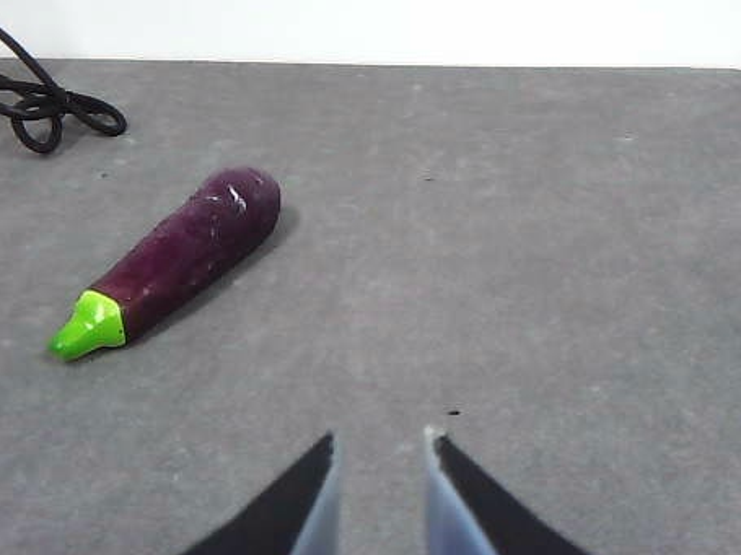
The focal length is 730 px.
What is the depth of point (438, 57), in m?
0.744
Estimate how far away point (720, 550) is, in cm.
25.7
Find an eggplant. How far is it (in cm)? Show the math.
Location: (220, 225)
Edge pixels: (141, 241), (191, 297)
Apparent span = sqrt((191 - 141)^2 + (297 - 241)^2) = 75 px
True span ≈ 3.6 cm
Depth = focal length * true span / apparent span = 730 * 3.6 / 75 = 35.0 cm
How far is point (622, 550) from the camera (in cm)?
25.6
